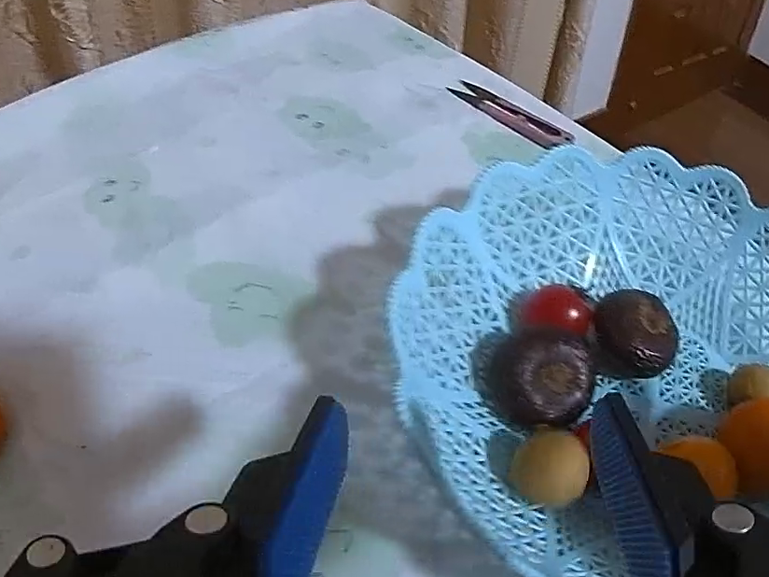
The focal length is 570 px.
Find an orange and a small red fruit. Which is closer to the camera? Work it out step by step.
Orange: pixel (762, 434), depth ≈ 18.2 cm
Small red fruit: pixel (560, 307), depth ≈ 22.7 cm
Compare the depths: 18.2 < 22.7
Answer: orange
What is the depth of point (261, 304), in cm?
24.5
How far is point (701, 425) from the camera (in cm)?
21.9
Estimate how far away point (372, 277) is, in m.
0.263
